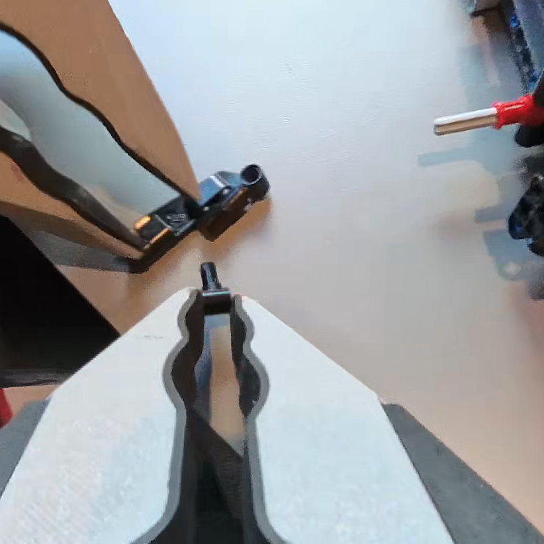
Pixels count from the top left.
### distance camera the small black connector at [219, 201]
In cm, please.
It's about 17.4 centimetres away.

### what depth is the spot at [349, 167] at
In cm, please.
About 17.9 centimetres.

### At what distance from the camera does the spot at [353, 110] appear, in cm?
Looks like 18.9 centimetres.

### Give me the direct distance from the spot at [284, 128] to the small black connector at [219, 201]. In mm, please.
Around 36 millimetres.

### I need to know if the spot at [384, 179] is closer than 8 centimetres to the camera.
No

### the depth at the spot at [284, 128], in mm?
I'd say 190 millimetres.

